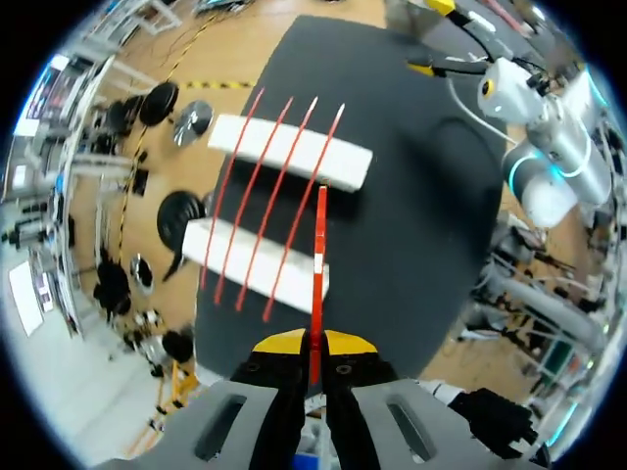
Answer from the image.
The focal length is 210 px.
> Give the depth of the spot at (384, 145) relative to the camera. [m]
0.390 m
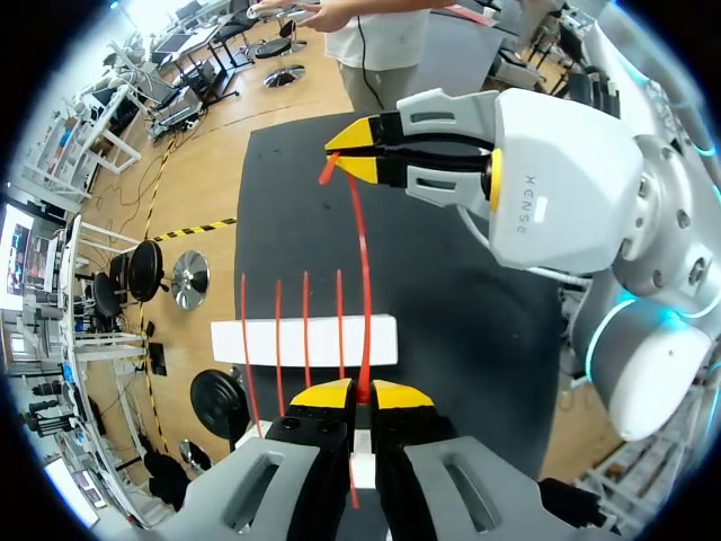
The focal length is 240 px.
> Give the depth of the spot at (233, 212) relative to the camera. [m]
1.281 m
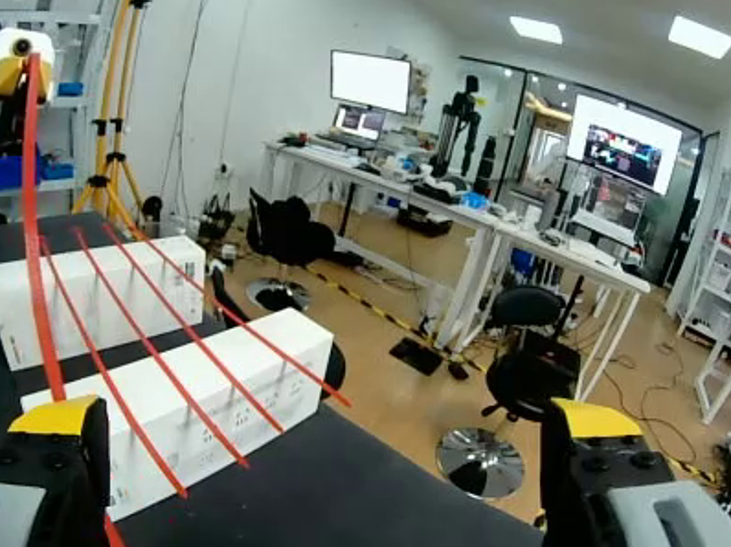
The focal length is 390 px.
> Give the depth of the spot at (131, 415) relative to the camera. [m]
0.211 m
